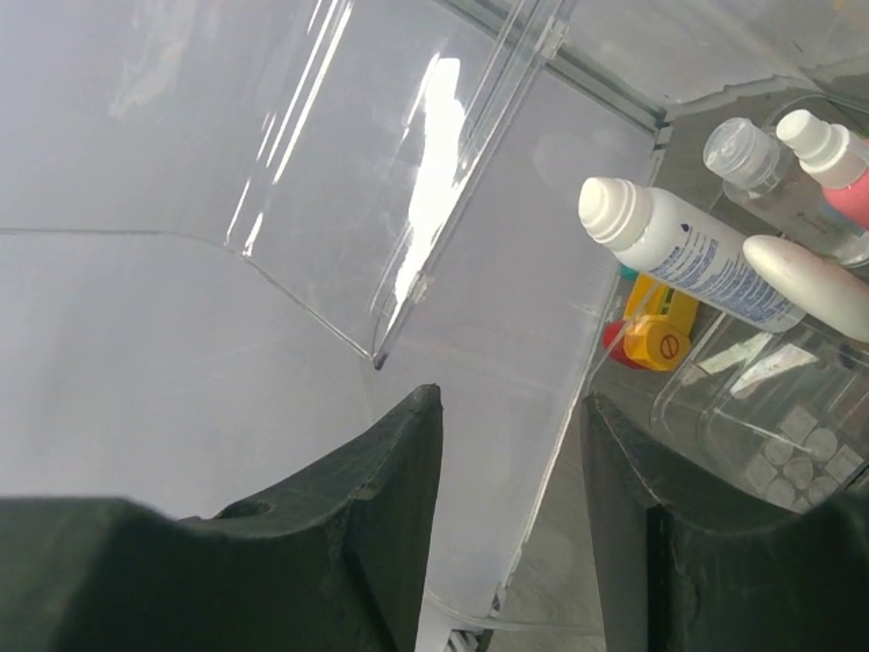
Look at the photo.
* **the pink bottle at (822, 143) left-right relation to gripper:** right
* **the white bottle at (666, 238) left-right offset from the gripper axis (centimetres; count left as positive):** -7
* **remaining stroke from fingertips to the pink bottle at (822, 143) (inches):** 5
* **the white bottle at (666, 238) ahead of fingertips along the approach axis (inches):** 5
